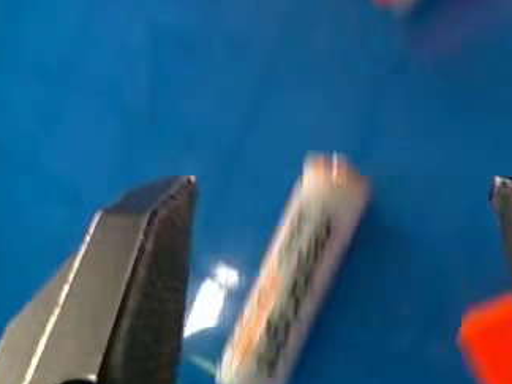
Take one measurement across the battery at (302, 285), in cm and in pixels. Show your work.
Real size ~ 1.5 cm
Opposite edges: (261, 267), (325, 295)
Size in the image = sqrt((325 - 261)**2 + (295 - 267)**2) = 70 px
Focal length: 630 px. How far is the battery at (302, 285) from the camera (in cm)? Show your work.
Distance from the camera = focal length * real size / size in the image = 630 * 1.5 / 70 = 13.5 cm
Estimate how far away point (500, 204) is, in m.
0.104
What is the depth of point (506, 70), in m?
0.136
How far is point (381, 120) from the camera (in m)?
0.143
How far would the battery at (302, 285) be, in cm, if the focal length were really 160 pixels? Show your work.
Distance from the camera = focal length * real size / size in the image = 160 * 1.5 / 70 = 3.4 cm
